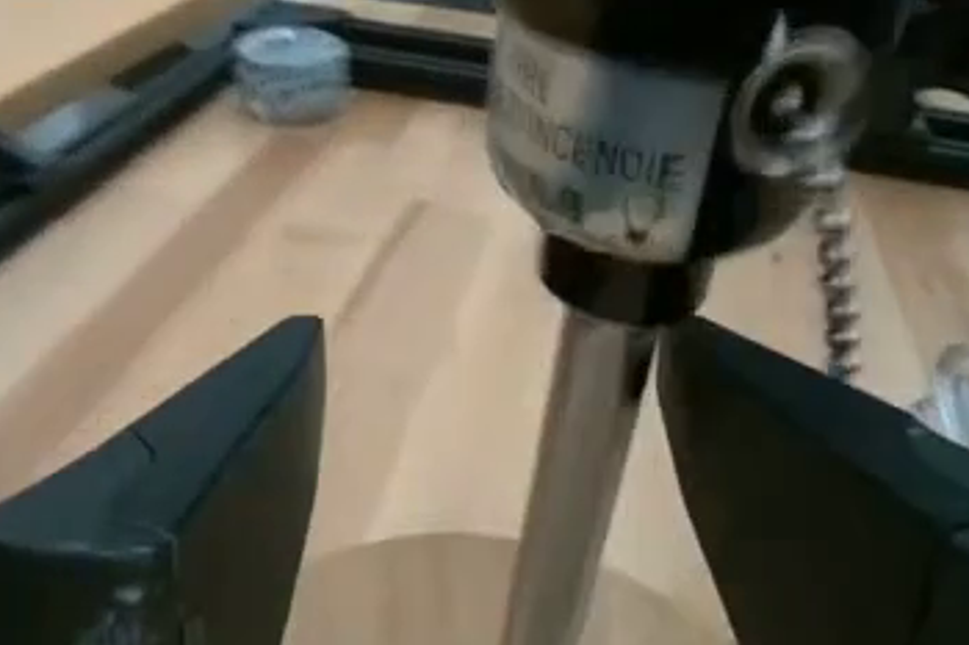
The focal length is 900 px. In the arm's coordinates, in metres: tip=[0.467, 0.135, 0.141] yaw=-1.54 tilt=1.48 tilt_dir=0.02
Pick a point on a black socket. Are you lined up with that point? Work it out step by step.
Black socket: at (740, 59)
Spot straight below the gripper: (496, 360)
Offset right in the image ≈ 0.017 m
Offset up in the image ≈ -0.013 m, after correcting for the viewing angle (in raw pixels, the point is above the landing spot)
Image right, in the arm's axes = (cos(yaw), sin(yaw)) = (cos(-1.54), sin(-1.54)) = (0.031, -1.000)
Image up, in the arm's axes = (-sin(yaw), cos(yaw)) = (1.000, 0.031)
Move = offset right · image right + offset up · image up = 0.017 · (0.031, -1.000) + (-0.013) · (1.000, 0.031) = (-0.012, -0.017) m
New position = tip + move = (0.467, 0.135) + (-0.012, -0.017) = (0.455, 0.118) m
Length of the move = √((-0.012)² + (-0.017)²) = 0.021 m
Lined up (within 0.02 m)? 0.021 ≥ 0.02, so no
